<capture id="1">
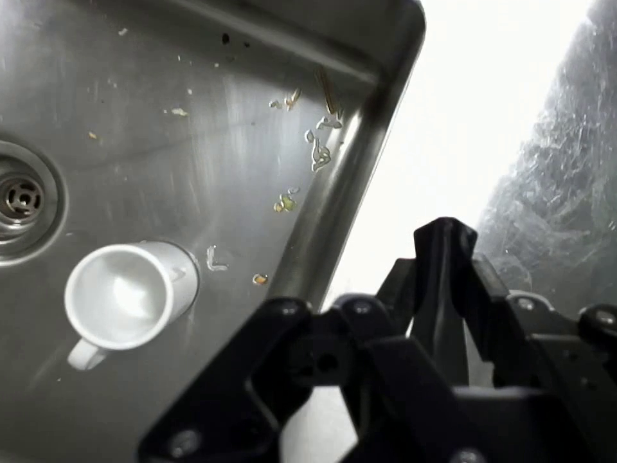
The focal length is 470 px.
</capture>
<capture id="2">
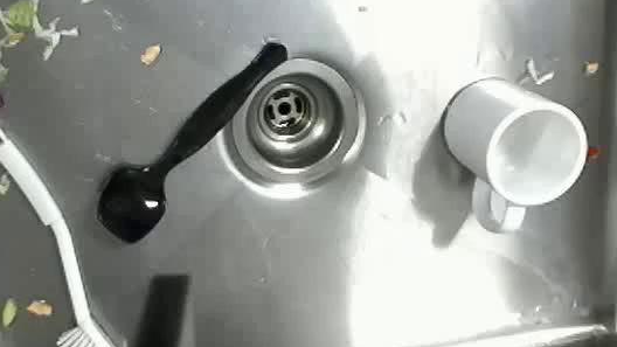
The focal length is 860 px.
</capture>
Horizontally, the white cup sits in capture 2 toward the right.
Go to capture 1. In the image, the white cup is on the left.
